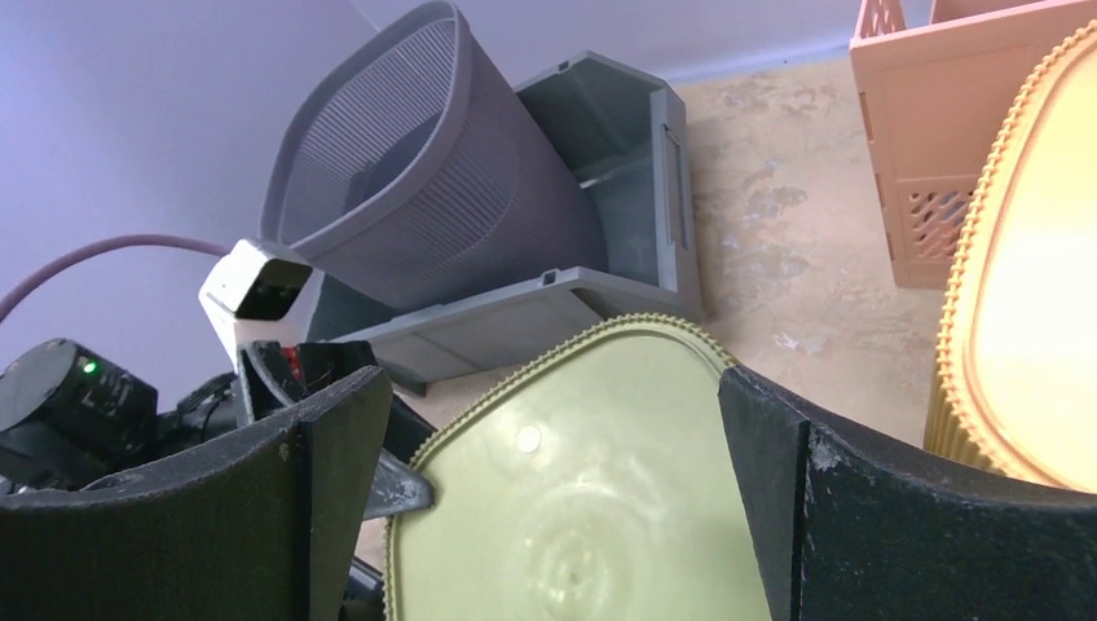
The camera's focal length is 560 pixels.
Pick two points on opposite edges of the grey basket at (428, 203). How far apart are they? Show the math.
True size ~ 23.8 cm
Edge pixels: (321, 268), (533, 121)
Apparent size = sqrt((533 - 321)**2 + (268 - 121)**2) = 258 px
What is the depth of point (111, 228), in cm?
63.2
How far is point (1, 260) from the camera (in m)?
0.562
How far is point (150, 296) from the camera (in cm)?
66.7
